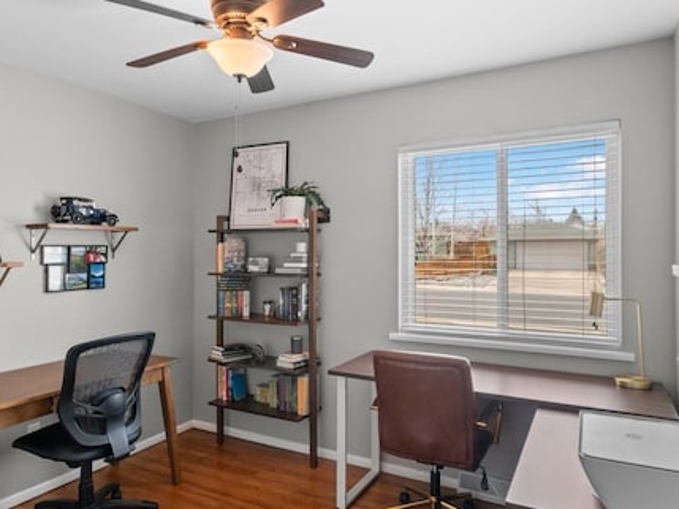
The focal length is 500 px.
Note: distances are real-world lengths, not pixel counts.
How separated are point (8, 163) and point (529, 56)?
3087 mm

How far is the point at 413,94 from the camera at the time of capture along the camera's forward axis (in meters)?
3.35

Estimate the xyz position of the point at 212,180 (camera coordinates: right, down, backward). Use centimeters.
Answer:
(-107, -62, -416)

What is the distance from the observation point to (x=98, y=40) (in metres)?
2.57

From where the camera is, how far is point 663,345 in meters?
2.68

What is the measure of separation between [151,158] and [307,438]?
8.03 ft

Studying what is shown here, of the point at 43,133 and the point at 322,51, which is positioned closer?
the point at 322,51

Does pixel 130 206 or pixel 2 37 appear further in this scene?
pixel 130 206

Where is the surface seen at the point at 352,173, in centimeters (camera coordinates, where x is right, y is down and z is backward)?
(8, -58, -356)

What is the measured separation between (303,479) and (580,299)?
2042 mm

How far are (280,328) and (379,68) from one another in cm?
200

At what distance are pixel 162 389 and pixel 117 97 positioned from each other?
2089 mm

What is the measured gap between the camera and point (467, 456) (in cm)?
245

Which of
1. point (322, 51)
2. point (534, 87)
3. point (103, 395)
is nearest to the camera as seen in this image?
point (322, 51)

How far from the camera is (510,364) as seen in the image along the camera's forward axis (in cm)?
306

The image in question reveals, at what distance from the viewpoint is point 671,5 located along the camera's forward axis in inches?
91.9

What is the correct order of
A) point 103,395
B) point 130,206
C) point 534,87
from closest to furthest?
point 103,395 < point 534,87 < point 130,206

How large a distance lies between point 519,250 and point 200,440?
9.10ft

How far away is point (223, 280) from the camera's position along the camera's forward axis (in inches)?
151

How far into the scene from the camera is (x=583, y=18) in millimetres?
2447

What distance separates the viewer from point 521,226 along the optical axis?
10.1 ft

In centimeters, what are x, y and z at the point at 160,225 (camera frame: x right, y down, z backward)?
(-143, -23, -391)

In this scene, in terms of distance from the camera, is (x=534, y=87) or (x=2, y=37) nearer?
(x=2, y=37)
